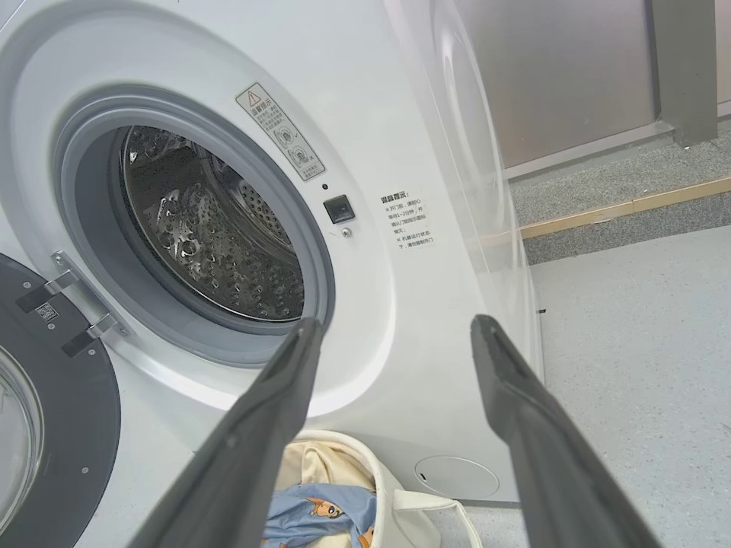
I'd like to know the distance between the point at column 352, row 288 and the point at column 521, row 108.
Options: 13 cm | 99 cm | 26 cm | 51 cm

99 cm

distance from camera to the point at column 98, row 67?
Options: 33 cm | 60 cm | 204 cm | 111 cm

33 cm

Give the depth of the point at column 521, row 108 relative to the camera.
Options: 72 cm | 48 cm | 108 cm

108 cm

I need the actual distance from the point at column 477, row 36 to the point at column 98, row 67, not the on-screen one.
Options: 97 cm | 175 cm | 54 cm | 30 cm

97 cm

